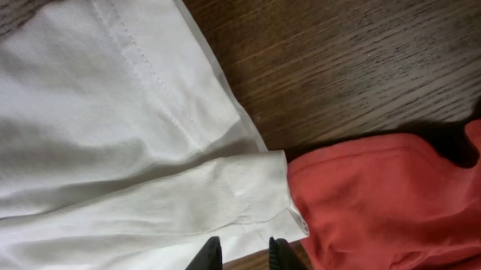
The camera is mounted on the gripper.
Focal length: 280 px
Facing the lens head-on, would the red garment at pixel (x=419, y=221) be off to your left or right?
Left
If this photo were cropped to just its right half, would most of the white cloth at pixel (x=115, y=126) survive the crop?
No
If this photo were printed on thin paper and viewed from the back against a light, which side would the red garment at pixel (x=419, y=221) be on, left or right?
Left
